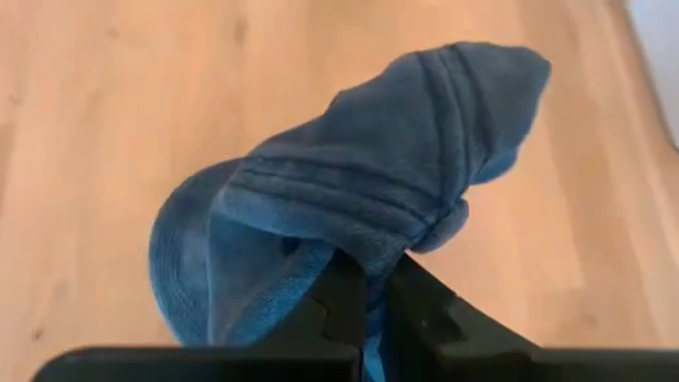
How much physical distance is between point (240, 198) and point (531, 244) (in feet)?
0.829

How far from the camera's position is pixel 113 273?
233 mm

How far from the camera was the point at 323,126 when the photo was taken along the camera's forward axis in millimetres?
117

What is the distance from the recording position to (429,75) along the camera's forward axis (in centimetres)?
11.3

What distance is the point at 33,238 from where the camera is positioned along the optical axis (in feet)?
0.750

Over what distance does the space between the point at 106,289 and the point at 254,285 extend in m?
0.163

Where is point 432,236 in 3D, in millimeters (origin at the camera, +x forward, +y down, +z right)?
(103, 11, 22)

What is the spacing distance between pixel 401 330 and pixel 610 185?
13.14 inches

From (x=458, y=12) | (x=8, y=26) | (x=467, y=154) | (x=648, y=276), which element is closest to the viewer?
(x=467, y=154)

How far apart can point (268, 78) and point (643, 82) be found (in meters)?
0.329

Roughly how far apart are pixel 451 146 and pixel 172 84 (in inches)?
9.08

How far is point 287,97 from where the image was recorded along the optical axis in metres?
0.297

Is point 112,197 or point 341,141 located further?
point 112,197

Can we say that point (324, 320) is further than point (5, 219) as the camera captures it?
No

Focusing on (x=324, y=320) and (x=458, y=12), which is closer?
(x=324, y=320)

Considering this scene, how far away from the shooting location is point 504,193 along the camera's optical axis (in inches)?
12.27

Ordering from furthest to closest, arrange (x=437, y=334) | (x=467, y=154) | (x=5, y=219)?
(x=5, y=219), (x=467, y=154), (x=437, y=334)

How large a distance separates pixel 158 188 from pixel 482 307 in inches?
8.68

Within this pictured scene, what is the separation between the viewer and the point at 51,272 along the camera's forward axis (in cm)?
22.5

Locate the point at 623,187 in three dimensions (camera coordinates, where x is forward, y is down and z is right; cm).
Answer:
(34.0, -0.3, 22.4)

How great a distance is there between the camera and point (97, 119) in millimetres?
260

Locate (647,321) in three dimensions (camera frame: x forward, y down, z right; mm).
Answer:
(307, 94, 219)

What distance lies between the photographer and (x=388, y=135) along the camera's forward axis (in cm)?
10.9
